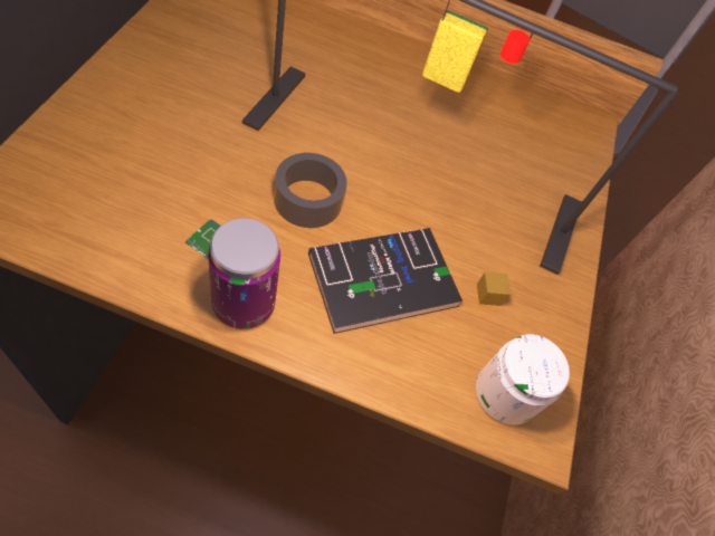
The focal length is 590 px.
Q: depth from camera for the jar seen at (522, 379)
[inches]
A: 27
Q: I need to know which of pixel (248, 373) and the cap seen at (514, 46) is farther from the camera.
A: pixel (248, 373)
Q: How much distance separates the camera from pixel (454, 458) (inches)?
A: 61
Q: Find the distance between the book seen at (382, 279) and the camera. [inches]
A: 32
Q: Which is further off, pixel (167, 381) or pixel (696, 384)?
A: pixel (167, 381)
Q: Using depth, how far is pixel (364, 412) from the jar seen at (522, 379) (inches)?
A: 8
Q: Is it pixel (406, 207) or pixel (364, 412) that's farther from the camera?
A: pixel (406, 207)
